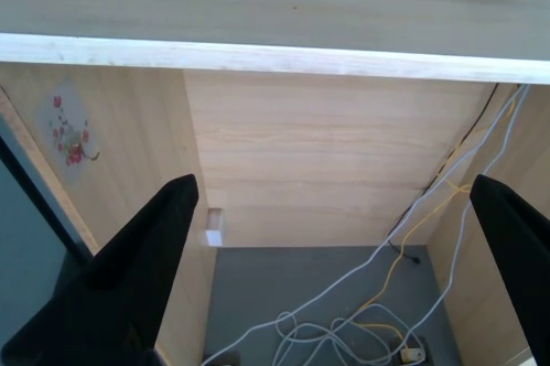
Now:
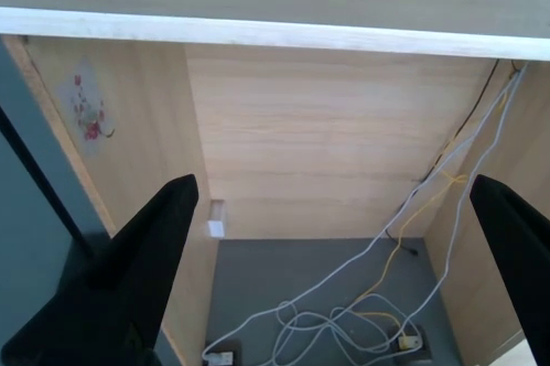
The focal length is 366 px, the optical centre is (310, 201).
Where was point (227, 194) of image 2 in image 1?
[225, 203]
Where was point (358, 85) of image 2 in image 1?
[360, 93]
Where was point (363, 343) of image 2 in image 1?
[364, 356]
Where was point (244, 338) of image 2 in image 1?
[242, 352]
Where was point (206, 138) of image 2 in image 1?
[203, 146]
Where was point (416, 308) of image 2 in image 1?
[419, 319]
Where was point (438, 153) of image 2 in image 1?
[442, 161]
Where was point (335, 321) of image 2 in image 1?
[336, 332]
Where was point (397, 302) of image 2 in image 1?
[399, 313]
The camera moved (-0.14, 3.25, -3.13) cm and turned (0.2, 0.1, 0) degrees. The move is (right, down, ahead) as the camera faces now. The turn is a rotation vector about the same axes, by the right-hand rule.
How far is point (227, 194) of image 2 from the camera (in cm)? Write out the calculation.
Match in image 1: (225, 203)
Lens distortion: small
Corrected for the turn = (225, 203) rotated by (-0.2, -0.1, 0) degrees = (224, 204)
Shift in y = 204 - 194 = 10 px
Pixels from centre = 204 - 201 = 3 px
Depth = (focal length * move down - pixels from centre * move ahead) / shift = (366 * 3.25 - 3 * (-3.13)) / 10 = (1189.5 - (-9.39)) / 10 = 1198.89 / 10 = 119.9 cm
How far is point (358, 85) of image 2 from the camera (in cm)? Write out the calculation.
Match in image 1: (360, 93)
Lens distortion: small
Corrected for the turn = (360, 93) rotated by (-0.2, -0.1, 0) degrees = (359, 94)
Shift in y = 94 - 85 = 9 px, too small to triangulate
Depth ≈ 94.5 cm
